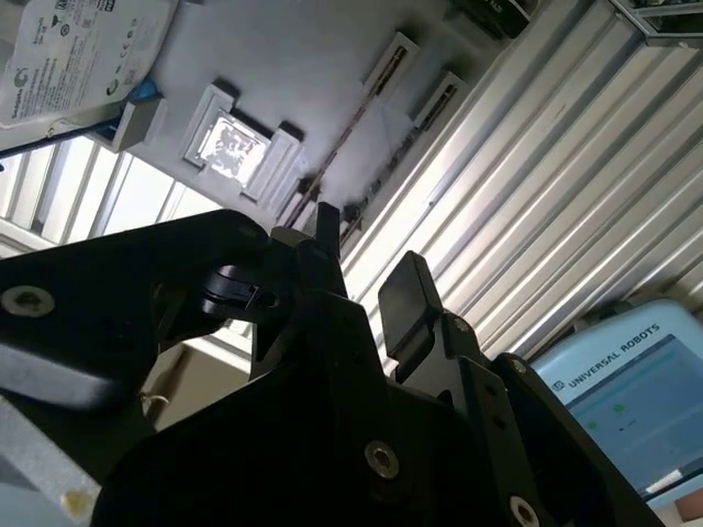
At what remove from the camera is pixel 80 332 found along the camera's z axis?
2.57 inches

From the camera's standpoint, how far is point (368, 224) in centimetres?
31.4

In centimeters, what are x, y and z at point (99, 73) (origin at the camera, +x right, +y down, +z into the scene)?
(-12.3, -9.3, 21.1)

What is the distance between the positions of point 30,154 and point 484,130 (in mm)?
314

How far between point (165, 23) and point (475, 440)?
0.874 feet

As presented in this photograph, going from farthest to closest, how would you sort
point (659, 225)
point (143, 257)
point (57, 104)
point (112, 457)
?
point (659, 225), point (57, 104), point (143, 257), point (112, 457)

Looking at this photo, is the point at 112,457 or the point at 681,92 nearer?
the point at 112,457

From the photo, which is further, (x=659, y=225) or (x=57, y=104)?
(x=659, y=225)

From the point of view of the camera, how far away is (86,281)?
7.4 cm

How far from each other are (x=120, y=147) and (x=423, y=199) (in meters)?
0.20

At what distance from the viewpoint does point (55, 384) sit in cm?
6.1

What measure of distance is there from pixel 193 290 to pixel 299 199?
0.21 meters

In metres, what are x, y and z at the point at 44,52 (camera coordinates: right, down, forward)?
(-0.119, -0.082, 0.168)

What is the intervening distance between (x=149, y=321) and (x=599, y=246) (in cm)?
33.8

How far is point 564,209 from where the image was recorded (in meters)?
0.31

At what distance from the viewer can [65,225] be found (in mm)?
326

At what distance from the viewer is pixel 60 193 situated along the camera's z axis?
1.030ft

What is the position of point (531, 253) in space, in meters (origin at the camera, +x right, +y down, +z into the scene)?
(0.138, -0.007, 0.330)

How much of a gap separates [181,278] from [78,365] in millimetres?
29

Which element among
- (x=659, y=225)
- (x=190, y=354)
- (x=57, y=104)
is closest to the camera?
(x=57, y=104)

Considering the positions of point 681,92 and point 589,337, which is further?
point 589,337

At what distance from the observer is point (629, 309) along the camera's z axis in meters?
0.33

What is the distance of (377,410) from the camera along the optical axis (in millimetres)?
71
